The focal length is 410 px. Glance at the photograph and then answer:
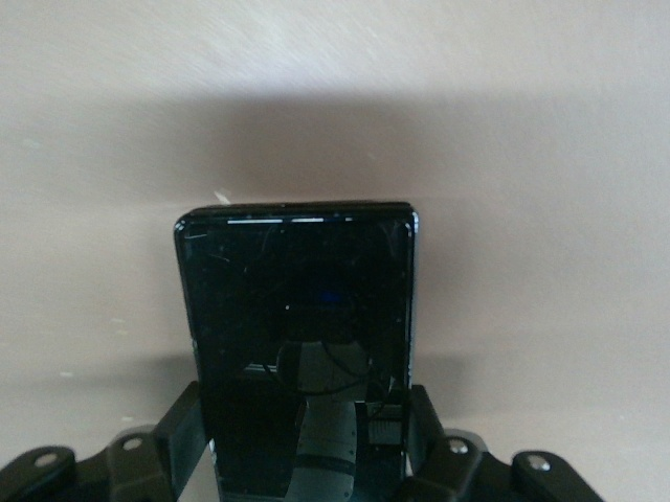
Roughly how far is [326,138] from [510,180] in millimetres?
60

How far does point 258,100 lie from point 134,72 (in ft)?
0.115

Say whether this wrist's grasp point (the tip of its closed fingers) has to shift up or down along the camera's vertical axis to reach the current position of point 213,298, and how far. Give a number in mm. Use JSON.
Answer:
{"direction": "up", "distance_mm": 46}

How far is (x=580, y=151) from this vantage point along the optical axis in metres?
0.125

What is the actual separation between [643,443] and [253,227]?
0.183 metres

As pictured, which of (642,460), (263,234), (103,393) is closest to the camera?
(263,234)

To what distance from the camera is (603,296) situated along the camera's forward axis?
0.471ft

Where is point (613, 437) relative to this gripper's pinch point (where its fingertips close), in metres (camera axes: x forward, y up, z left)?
(0.003, -0.017, -0.126)

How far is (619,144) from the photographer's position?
0.411 feet

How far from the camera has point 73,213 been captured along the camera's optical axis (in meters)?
0.126

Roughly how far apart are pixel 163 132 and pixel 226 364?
7.3cm

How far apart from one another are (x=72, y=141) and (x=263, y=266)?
68mm

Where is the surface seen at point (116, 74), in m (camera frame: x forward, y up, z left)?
(0.113, 0.050, 0.062)

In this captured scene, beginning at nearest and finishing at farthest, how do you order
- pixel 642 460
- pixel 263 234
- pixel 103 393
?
pixel 263 234 → pixel 103 393 → pixel 642 460

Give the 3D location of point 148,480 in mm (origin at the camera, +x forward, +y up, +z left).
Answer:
(92, -52, 44)

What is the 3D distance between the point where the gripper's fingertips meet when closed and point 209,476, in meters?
0.053

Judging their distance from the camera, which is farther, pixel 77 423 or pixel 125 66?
pixel 77 423

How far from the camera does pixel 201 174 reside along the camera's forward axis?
0.406 ft

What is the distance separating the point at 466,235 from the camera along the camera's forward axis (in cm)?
13.4

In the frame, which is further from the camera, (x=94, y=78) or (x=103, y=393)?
(x=103, y=393)

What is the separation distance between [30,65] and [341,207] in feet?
0.312

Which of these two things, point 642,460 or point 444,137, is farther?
point 642,460

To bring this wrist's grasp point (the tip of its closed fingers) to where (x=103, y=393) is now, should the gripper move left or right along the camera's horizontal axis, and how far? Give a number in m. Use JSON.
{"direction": "left", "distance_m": 0.077}

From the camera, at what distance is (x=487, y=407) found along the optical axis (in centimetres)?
15.9

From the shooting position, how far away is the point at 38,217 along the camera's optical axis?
0.414 ft

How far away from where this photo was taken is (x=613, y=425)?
0.164m

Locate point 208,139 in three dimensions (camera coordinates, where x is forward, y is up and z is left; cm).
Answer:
(12.0, 3.4, 3.8)
